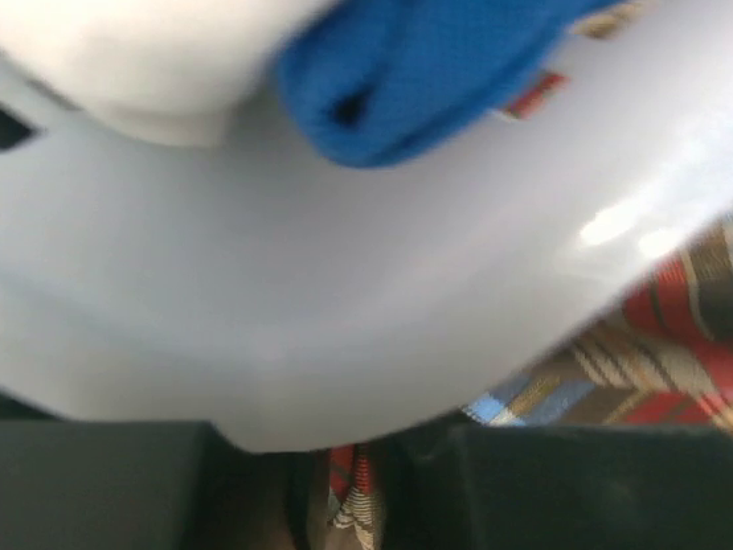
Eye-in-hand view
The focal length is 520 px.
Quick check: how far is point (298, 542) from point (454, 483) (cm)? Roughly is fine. 5 centimeters
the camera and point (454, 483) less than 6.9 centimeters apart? yes
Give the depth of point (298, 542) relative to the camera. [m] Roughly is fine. 0.07 meters
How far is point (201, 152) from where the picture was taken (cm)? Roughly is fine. 6 centimeters
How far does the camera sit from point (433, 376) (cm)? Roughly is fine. 5 centimeters
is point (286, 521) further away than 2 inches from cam yes
